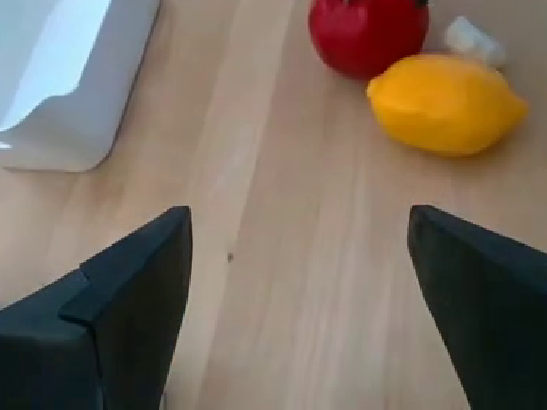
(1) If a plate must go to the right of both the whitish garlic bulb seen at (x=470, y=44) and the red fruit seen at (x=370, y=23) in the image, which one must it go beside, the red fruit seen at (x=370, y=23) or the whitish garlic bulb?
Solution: The whitish garlic bulb.
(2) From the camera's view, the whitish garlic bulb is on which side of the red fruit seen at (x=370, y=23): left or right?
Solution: Right.
